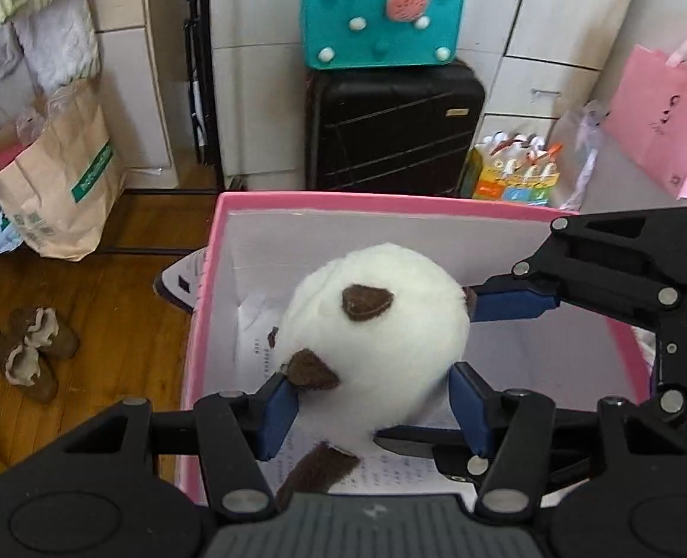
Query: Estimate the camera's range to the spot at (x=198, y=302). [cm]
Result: about 17.6 cm
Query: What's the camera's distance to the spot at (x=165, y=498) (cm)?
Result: about 5.8 cm
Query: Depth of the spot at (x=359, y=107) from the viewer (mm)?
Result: about 783 mm
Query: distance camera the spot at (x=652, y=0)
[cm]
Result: about 75.8 cm
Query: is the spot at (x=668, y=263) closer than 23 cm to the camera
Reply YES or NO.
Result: YES
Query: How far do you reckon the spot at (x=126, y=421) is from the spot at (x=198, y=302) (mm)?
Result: about 90 mm
